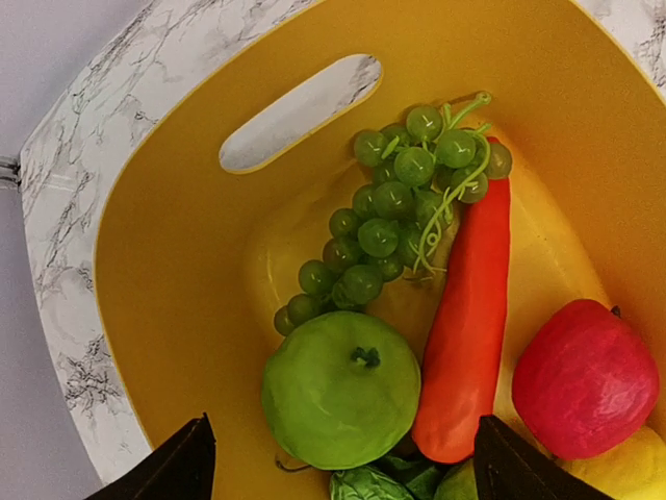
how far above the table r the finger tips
The drop is 115 mm.
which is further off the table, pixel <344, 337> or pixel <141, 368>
It's pixel <141, 368>.
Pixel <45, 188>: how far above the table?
It's 0 mm up.
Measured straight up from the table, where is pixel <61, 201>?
It's 0 mm up.
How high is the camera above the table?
The camera is at 206 mm.
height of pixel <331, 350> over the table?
It's 70 mm up.
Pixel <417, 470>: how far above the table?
Its height is 31 mm.
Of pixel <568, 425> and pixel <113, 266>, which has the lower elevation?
It's pixel <568, 425>.
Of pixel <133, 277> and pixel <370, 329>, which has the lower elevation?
Pixel <370, 329> is lower.
